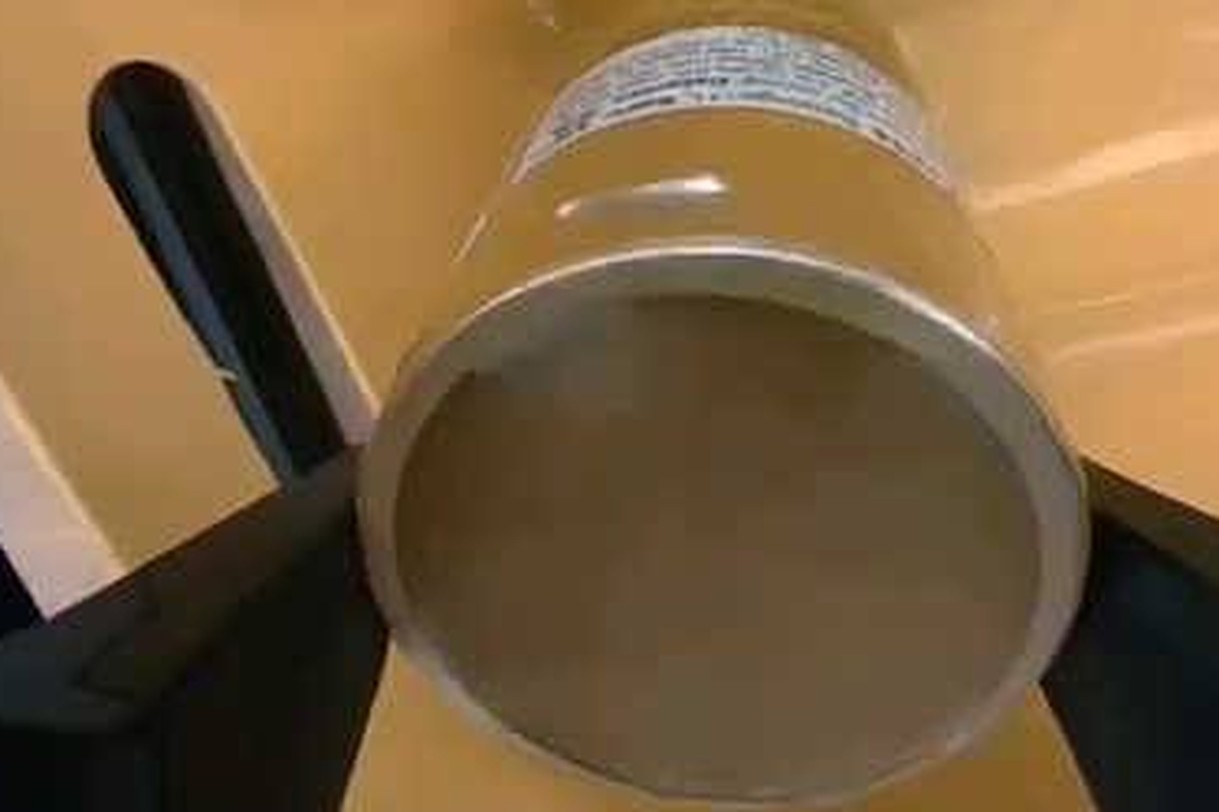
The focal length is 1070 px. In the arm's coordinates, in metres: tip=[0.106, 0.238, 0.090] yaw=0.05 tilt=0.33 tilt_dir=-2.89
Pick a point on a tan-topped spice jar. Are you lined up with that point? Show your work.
Tan-topped spice jar: at (725, 528)
Going straight down, the gripper lands at: (711, 495)
Offset right in the image ≈ 0.005 m
Offset up in the image ≈ 0.009 m, after correcting for the viewing angle (in raw pixels, the point is below the landing spot)
Image right, in the arm's axes = (cos(yaw), sin(yaw)) = (cos(0.05), sin(0.05)) = (0.999, 0.050)
Image up, in the arm's axes = (-sin(yaw), cos(yaw)) = (-0.050, 0.999)
Move = offset right × image right + offset up × image up = 0.005 × (0.999, 0.050) + 0.009 × (-0.050, 0.999) = (0.005, 0.009) m
Goal = tip + move = (0.106, 0.238) + (0.005, 0.009) = (0.111, 0.247) m
Distance to move = √(0.005² + 0.009²) = 0.010 m
Lined up (within 0.02 m)? 0.010 < 0.02, so yes
